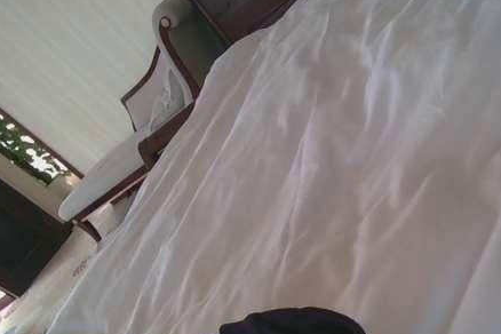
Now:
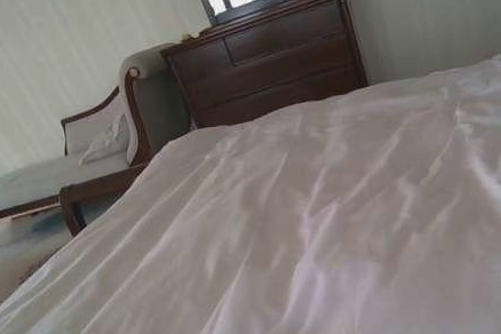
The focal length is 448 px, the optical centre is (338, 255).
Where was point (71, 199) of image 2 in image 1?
[151, 153]
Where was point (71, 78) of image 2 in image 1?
[115, 54]
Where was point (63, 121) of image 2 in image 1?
[123, 99]
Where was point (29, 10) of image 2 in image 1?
[58, 0]
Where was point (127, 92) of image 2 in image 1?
[166, 45]
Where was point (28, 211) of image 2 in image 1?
[121, 190]
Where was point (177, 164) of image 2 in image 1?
[229, 73]
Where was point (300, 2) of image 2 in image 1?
out of view
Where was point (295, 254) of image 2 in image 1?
[362, 78]
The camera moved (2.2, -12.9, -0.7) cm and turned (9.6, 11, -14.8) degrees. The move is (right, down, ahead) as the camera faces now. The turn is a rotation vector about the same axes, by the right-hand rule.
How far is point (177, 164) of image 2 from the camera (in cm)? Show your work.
In image 1: (229, 73)
Lens distortion: small
Without the rotation = (229, 73) rotated by (-9.6, -11, 14.8) degrees = (185, 115)
Parallax in y = 115 - 164 = -49 px
Pixels from centre = 115 - 255 = -140 px
Depth = (focal length * move down - pixels from centre * move ahead) / parallax = (448 * (-12.9) - (-140) * (-0.7)) / (-49) = (-5779.2 - 98) / (-49) = -5877.2 / (-49) = 119.9 cm
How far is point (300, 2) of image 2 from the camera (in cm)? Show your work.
In image 1: out of view, so can't triangulate
Depth by eye ≈ 247.0 cm
